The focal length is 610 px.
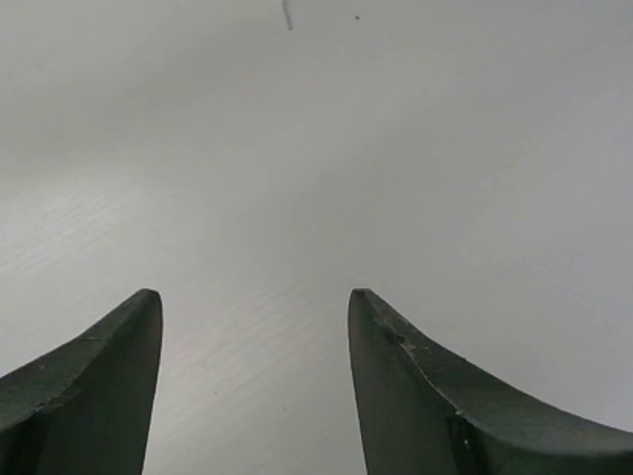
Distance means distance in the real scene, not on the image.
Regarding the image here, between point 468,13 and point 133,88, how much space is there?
216 millimetres

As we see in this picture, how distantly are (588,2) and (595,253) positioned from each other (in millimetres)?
160

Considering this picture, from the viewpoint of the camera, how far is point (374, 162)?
0.356m

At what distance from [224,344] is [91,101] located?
0.178 metres

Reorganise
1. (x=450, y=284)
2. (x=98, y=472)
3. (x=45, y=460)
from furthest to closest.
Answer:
1. (x=450, y=284)
2. (x=98, y=472)
3. (x=45, y=460)

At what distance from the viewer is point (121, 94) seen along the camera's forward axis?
1.227 ft

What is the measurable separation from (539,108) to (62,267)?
0.968ft

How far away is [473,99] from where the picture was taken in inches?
14.39

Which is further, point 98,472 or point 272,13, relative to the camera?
point 272,13

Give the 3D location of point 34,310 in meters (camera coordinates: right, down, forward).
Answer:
(-0.163, 0.043, 0.338)

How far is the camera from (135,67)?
37.9 cm

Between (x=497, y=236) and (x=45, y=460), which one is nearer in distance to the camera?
(x=45, y=460)

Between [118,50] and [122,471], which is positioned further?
[118,50]

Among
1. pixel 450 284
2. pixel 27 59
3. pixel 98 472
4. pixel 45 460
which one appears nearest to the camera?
pixel 45 460

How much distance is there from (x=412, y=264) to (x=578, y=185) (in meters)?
0.103

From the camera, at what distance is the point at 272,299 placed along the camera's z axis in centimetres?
33.6

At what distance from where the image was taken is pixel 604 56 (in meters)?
0.370

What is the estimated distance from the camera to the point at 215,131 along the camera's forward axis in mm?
365

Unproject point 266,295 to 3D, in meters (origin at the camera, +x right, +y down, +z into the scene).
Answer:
(-0.028, 0.032, 0.337)

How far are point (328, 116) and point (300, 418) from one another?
175 millimetres

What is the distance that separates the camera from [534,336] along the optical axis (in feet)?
1.073

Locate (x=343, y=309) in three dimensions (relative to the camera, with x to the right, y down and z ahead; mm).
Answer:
(14, 39, 334)

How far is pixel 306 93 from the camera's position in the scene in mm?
370
